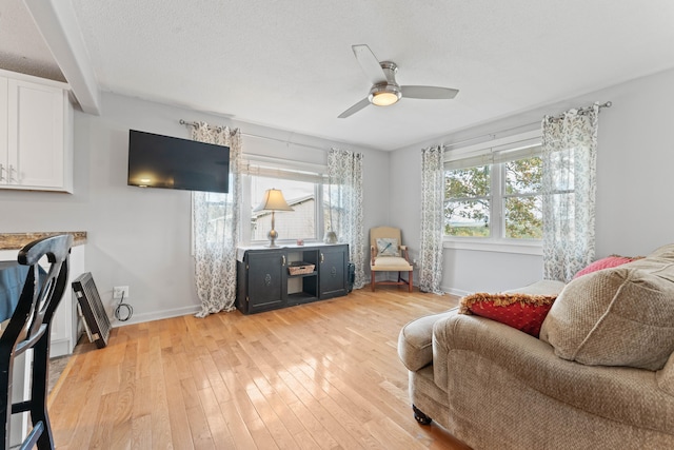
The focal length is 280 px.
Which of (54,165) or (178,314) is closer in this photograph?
(54,165)

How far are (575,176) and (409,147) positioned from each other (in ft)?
7.76

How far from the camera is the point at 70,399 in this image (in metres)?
1.67

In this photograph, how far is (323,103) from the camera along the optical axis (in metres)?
3.06

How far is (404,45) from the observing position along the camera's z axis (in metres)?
2.07

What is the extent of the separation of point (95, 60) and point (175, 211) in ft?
4.88

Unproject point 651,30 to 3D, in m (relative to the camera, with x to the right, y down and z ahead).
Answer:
(2.17, -1.35, 1.92)

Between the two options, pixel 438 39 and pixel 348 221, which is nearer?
pixel 438 39

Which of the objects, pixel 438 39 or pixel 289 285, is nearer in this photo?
pixel 438 39

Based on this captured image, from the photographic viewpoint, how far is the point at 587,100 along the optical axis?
113 inches

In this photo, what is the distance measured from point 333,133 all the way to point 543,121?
2.55m

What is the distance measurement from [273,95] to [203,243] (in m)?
1.82

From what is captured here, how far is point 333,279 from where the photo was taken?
3965mm

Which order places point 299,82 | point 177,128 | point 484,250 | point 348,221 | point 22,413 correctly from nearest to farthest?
point 22,413 < point 299,82 < point 177,128 < point 484,250 < point 348,221

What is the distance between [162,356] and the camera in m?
2.22

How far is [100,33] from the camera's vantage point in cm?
195

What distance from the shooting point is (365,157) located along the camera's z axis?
4.76m

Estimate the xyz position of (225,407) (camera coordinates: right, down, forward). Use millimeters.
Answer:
(-650, 1066, 1626)

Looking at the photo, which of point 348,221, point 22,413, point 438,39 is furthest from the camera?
point 348,221

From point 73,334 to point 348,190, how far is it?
3.51 meters

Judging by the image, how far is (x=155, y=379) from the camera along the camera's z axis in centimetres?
189

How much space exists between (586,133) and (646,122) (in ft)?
1.35

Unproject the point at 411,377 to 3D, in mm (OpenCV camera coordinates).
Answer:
(403, 829, 1508)
